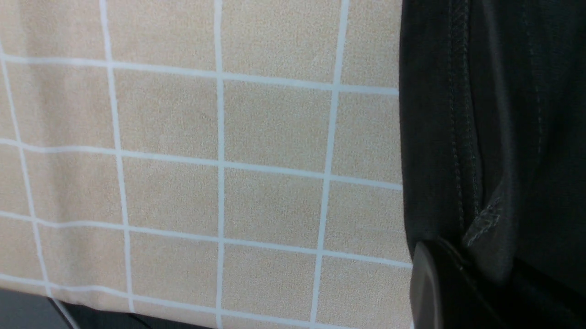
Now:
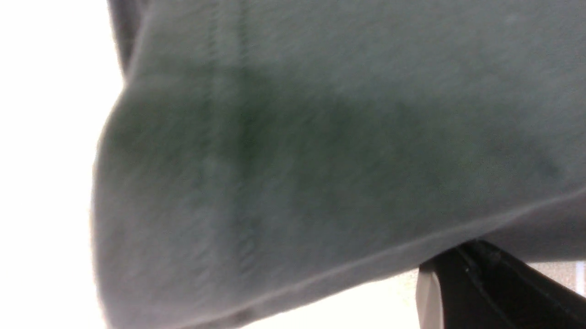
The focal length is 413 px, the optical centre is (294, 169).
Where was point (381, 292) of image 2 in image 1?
out of view
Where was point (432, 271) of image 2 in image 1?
on the gripper
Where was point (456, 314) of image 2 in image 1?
on the gripper
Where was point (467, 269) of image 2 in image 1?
on the gripper
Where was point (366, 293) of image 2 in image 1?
out of view
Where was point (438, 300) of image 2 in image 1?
on the gripper
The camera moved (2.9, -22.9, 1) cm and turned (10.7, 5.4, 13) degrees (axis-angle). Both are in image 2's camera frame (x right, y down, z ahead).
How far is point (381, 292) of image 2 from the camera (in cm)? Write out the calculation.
Match in image 1: out of view, so can't triangulate
Estimated depth ≈ 12.8 cm
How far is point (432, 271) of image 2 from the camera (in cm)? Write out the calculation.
Match in image 1: it moves with the camera, so can't triangulate
Estimated depth ≈ 10.2 cm
